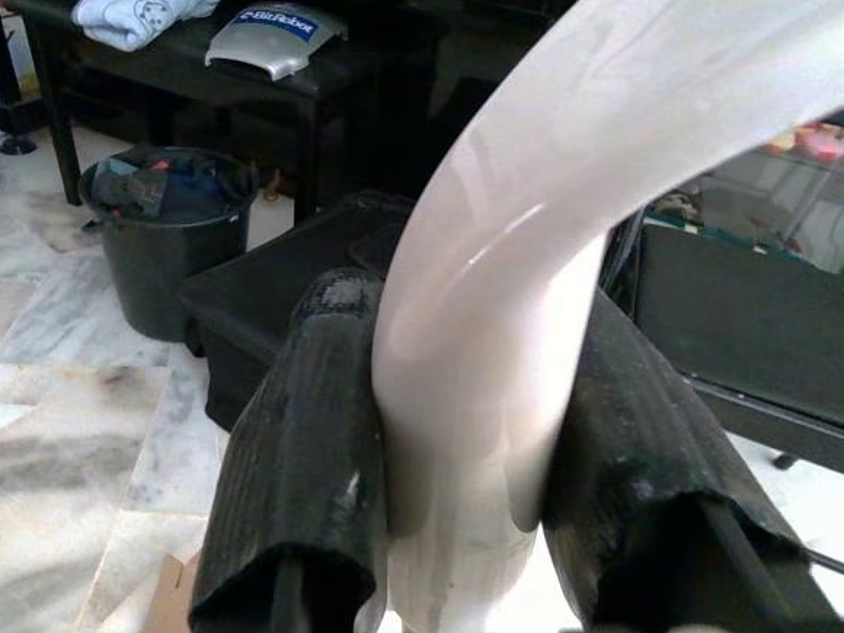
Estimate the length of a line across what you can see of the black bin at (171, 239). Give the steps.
Real size ≈ 24.5 cm
Edge pixels: (108, 262), (248, 212)
Size in the image = √((248 - 108)² + (262 - 212)²) = 149 px
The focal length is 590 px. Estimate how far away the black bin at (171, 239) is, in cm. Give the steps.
Depth = focal length × real size / size in the image = 590 × 24.5 / 149 = 97.0 cm
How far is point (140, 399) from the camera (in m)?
0.933
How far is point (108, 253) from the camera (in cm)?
95.3
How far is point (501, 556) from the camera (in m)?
0.074
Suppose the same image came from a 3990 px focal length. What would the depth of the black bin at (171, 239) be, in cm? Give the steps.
Depth = focal length × real size / size in the image = 3990 × 24.5 / 149 = 656.1 cm
